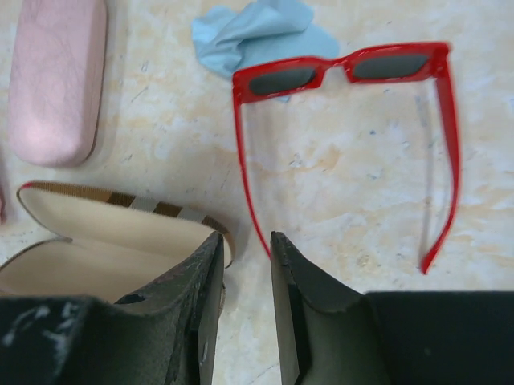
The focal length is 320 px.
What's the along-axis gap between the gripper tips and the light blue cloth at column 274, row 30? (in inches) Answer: The light blue cloth at column 274, row 30 is 6.7 in ahead.
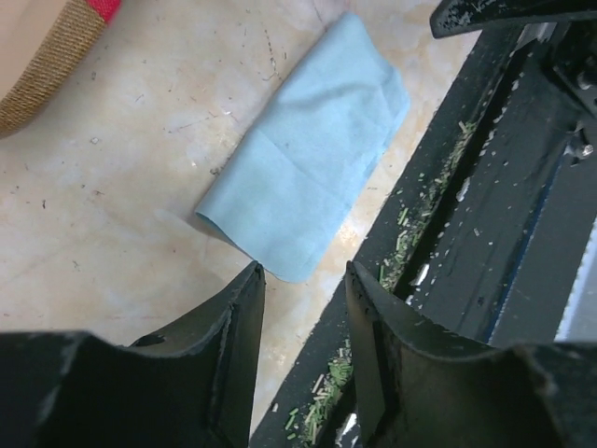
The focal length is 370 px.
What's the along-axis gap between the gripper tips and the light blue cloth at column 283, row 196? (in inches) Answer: The light blue cloth at column 283, row 196 is 1.8 in ahead.
